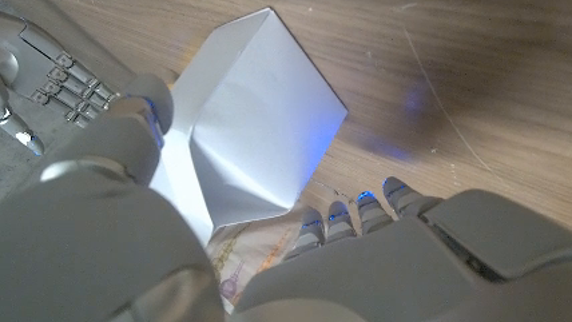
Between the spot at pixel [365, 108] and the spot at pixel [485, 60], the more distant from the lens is the spot at pixel [365, 108].
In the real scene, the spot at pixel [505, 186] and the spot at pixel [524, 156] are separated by 3.4 cm, point to point.
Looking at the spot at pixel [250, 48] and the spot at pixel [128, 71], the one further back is the spot at pixel [128, 71].
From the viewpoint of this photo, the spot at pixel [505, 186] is 15.8 cm away.
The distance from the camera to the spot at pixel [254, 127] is 16.5 cm.
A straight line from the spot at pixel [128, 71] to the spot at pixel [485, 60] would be 62.9 cm long.
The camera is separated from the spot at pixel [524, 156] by 13.1 cm.
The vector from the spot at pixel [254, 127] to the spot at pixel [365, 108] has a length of 7.2 cm.
